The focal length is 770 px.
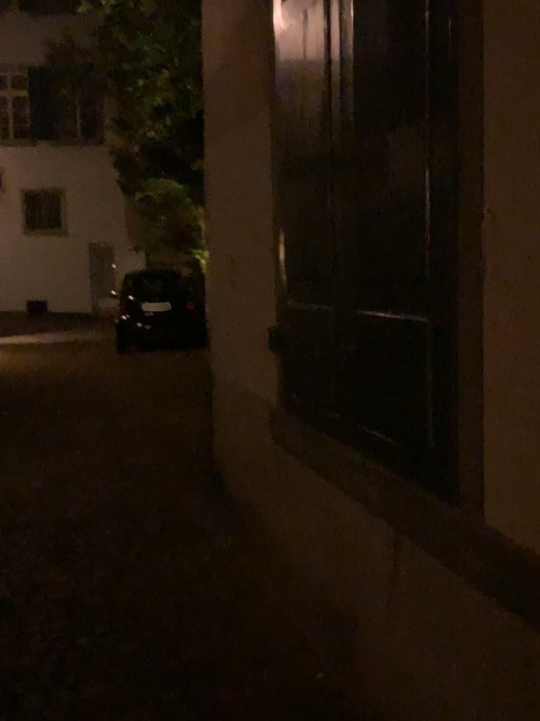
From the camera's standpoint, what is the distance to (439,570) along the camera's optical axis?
202cm

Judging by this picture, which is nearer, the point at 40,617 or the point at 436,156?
the point at 436,156

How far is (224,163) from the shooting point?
3673 mm

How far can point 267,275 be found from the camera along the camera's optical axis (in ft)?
12.0

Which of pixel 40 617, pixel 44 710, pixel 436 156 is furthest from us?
pixel 40 617

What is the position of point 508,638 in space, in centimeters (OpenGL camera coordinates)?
(53, -62, -173)

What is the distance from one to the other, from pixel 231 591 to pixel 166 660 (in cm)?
60

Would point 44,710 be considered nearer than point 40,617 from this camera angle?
Yes

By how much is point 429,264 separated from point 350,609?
1283 mm

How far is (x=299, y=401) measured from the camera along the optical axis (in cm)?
304

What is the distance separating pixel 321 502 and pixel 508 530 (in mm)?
1211

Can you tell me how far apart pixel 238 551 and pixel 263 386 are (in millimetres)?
925

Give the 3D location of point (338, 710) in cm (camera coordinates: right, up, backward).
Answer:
(23, -116, -258)

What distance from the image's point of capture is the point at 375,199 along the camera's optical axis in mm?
2258

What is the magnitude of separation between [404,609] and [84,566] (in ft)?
7.04

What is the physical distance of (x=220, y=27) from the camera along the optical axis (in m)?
3.54

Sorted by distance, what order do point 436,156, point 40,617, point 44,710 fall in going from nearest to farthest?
point 436,156
point 44,710
point 40,617

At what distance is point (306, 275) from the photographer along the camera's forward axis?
2.87 meters

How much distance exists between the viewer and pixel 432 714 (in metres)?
2.09

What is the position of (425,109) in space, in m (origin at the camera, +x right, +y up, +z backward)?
(0.40, 0.64, -1.95)

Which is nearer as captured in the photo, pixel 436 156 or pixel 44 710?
pixel 436 156

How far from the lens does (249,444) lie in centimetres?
382

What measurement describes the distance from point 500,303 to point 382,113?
2.50 feet
